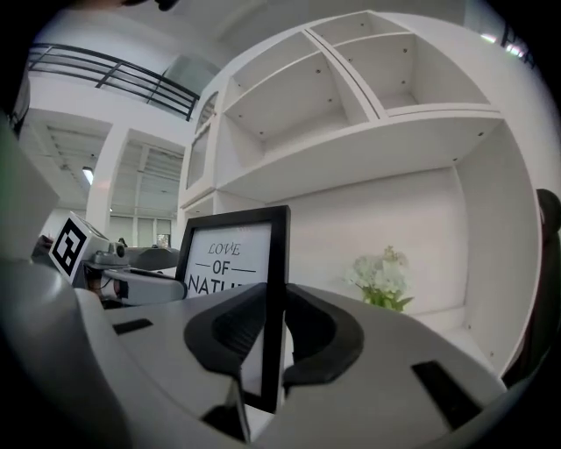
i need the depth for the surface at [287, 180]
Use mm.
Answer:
About 345 mm
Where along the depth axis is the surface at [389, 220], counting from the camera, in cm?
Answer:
About 32.3 cm
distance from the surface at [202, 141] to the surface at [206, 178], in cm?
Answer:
About 21.9 cm
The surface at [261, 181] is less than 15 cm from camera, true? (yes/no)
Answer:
No
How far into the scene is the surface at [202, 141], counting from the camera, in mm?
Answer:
About 446 mm
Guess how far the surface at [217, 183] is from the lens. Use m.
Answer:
About 0.357 m
